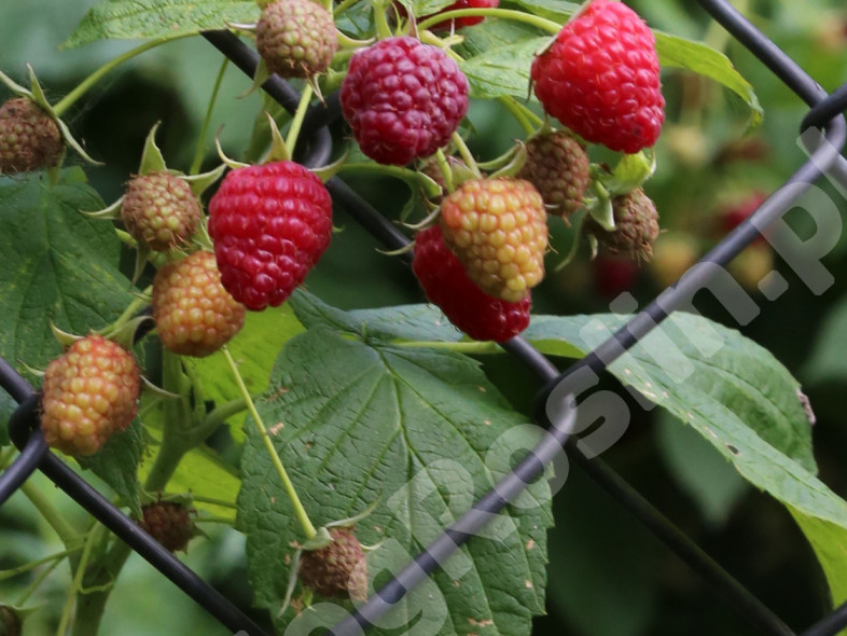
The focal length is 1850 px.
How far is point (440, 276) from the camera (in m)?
0.284
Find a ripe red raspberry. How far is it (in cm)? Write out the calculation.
Location: (268, 230)
Opposite edges: (248, 308), (288, 161)
Apparent size = sqrt((288 - 248)^2 + (308 - 161)^2) = 152 px
Physical size ≈ 2.2 cm
Depth = focal length * physical size / apparent size = 1850 * 2.2 / 152 = 26.8 cm
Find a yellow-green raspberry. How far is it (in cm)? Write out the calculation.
Location: (498, 234)
Opposite edges: (472, 180), (526, 295)
Apparent size = sqrt((526 - 472)^2 + (295 - 180)^2) = 127 px
Physical size ≈ 1.8 cm
Depth = focal length * physical size / apparent size = 1850 * 1.8 / 127 = 26.2 cm
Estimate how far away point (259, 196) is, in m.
0.268
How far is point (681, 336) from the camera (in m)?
0.372
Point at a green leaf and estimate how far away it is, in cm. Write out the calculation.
Location: (398, 470)
Opposite edges: (272, 375), (543, 598)
Apparent size = sqrt((543 - 272)^2 + (598 - 375)^2) = 351 px
Physical size ≈ 5.5 cm
Depth = focal length * physical size / apparent size = 1850 * 5.5 / 351 = 29.0 cm
